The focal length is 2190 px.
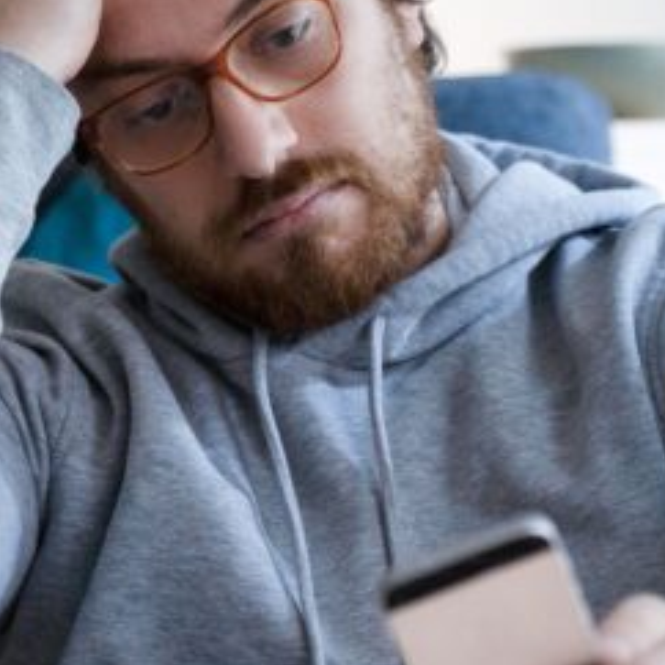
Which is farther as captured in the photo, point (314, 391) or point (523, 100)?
point (523, 100)

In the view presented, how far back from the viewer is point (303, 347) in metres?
1.25

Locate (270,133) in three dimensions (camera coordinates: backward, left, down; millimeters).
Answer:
(-1206, 34, -109)

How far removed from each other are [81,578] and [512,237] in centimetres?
31

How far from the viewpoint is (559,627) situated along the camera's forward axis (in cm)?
69

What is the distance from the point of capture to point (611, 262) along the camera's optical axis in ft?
3.98

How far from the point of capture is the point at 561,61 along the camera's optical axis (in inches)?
93.6

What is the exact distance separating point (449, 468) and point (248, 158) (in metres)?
0.20

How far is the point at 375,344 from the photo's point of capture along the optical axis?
1219 mm

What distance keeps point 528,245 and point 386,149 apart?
10cm

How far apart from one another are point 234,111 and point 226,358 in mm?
143

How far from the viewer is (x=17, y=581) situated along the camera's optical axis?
1203 mm

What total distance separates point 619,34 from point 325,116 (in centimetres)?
147

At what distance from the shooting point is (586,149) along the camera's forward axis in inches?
81.0

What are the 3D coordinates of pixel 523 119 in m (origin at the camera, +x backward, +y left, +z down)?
(-2.03, -0.17, -0.20)

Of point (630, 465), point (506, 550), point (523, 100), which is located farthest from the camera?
point (523, 100)

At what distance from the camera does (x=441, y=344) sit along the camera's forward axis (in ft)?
4.04

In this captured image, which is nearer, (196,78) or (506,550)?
(506,550)

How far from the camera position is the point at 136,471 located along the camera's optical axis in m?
1.19

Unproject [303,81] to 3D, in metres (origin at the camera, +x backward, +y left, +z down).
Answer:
(-1.23, 0.02, -0.14)

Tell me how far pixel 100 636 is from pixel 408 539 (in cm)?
17

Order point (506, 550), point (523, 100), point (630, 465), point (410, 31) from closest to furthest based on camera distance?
point (506, 550) < point (630, 465) < point (410, 31) < point (523, 100)
